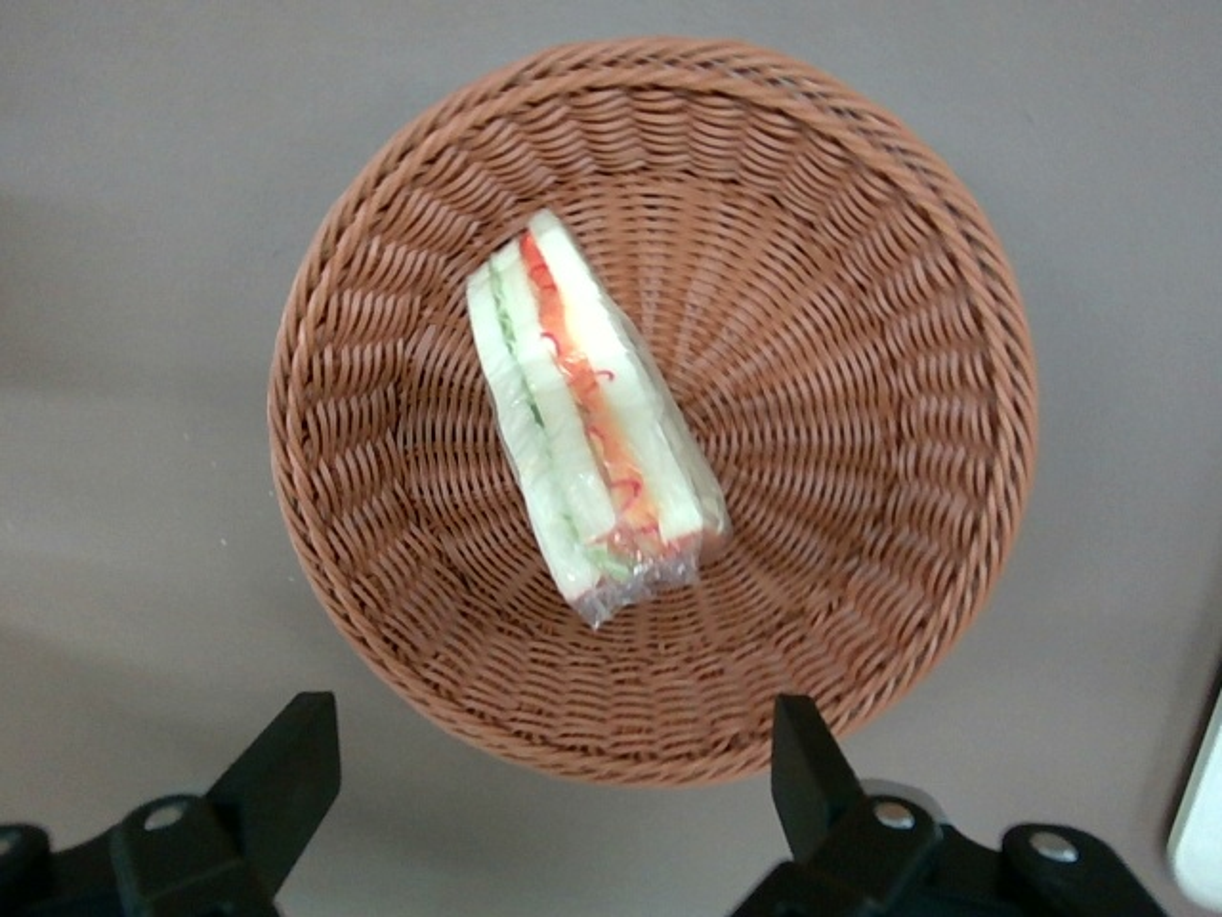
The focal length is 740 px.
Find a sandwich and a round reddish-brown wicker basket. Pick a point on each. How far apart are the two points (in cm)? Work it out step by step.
Sandwich: pixel (590, 409), depth ~ 23.3 cm
Round reddish-brown wicker basket: pixel (898, 287), depth ~ 28.8 cm
Gap in the image plane ~ 12.9 cm
Depth gap = 28.8 - 23.3 = 5.5 cm
Total distance = sqrt(gap in the image plane**2 + depth gap**2) = sqrt(12.9**2 + 5.5**2) = 14.0 cm
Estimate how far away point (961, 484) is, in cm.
29.2
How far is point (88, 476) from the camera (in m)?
0.348
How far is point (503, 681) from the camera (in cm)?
33.0
